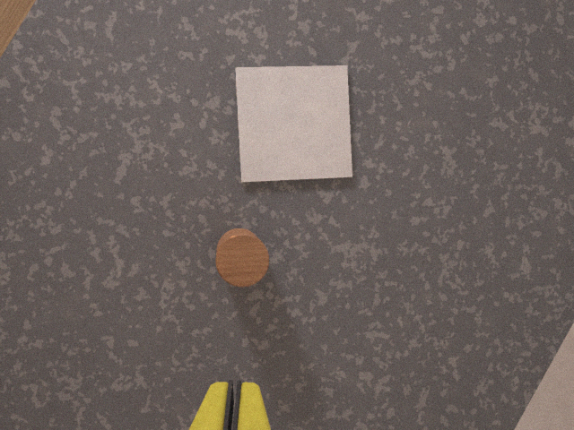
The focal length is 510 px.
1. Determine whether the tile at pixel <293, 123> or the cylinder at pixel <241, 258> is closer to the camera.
the cylinder
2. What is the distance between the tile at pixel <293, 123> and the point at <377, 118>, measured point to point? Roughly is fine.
71mm
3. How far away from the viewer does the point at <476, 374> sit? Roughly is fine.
435mm
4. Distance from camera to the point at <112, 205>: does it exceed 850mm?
no
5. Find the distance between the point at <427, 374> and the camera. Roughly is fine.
429mm
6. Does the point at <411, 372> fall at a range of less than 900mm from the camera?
yes
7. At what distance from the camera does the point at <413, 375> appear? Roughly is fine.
428mm
